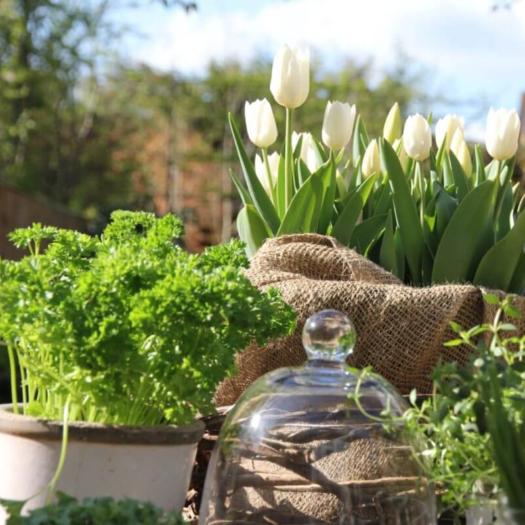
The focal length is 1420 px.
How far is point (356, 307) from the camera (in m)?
1.190
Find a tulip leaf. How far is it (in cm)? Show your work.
Location: (405, 211)
Endpoints: (384, 138), (420, 280)
Size in the image = √((420 - 384)² + (280 - 138)²) = 146 px
Actual size ≈ 13.4 cm
Distance from the camera = focal length · actual size / size in the image = 1420 · 13.4 / 146 = 130.3 cm
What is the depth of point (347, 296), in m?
1.193
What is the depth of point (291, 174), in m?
1.372
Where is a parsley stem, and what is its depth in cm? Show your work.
Location: (62, 454)
Endpoints: (47, 504), (70, 398)
Size in the image = √((70 - 47)² + (504 - 398)²) = 108 px
Actual size ≈ 7.7 cm
Distance from the camera = focal length · actual size / size in the image = 1420 · 7.7 / 108 = 101.2 cm
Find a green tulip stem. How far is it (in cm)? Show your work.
Location: (287, 161)
Endpoints: (283, 216), (290, 107)
Size in the image = √((290 - 283)² + (216 - 107)²) = 109 px
Actual size ≈ 10.4 cm
Distance from the camera = focal length · actual size / size in the image = 1420 · 10.4 / 109 = 135.5 cm
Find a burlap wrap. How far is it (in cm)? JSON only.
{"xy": [378, 312], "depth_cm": 119.3}
